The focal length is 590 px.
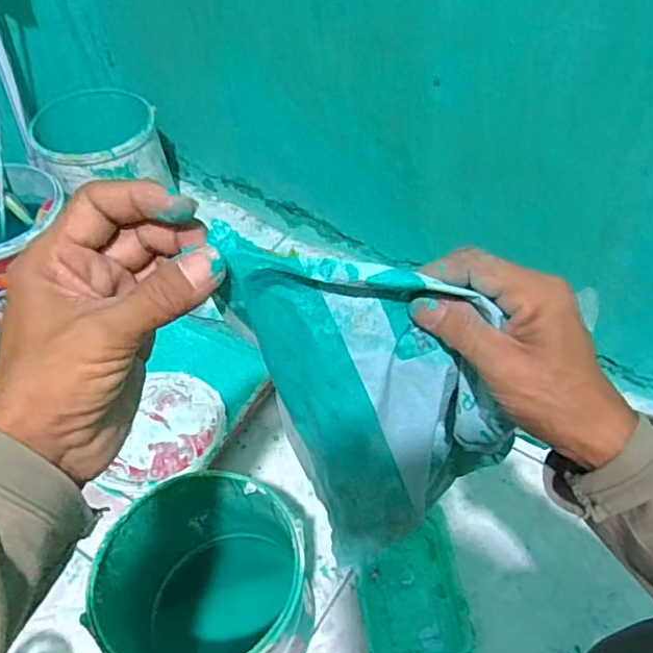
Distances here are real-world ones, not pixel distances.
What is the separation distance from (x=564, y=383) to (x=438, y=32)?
0.523 metres

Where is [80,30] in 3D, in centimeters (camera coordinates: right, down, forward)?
(-38.4, -46.4, 100.4)

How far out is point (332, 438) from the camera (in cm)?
34.2

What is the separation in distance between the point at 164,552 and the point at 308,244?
57.1 centimetres

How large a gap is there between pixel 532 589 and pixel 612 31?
59.5 cm

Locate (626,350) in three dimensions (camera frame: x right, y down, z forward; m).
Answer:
(0.414, 0.033, 0.785)

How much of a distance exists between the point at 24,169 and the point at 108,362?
78.8 cm

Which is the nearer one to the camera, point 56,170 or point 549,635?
point 549,635

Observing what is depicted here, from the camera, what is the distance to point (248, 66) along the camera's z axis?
887mm

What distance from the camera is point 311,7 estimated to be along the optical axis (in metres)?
0.753

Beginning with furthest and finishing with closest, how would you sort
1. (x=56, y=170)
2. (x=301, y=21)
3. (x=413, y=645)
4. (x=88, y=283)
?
(x=56, y=170) > (x=301, y=21) > (x=413, y=645) > (x=88, y=283)

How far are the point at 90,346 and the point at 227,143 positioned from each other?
854 millimetres

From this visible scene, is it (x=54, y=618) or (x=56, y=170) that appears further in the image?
(x=56, y=170)

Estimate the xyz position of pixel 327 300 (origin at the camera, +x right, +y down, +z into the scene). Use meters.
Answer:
(0.001, -0.012, 0.294)

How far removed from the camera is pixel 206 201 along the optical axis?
1.128m

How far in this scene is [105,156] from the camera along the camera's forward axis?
2.996 feet

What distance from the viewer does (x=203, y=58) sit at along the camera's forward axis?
93.3 centimetres

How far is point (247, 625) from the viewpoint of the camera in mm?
660

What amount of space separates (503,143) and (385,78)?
166 mm

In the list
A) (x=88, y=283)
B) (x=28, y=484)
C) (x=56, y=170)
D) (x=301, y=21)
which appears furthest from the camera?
(x=56, y=170)

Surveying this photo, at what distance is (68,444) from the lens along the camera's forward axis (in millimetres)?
249

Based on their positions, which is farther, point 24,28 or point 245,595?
point 24,28

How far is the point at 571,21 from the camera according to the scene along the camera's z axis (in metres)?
0.580
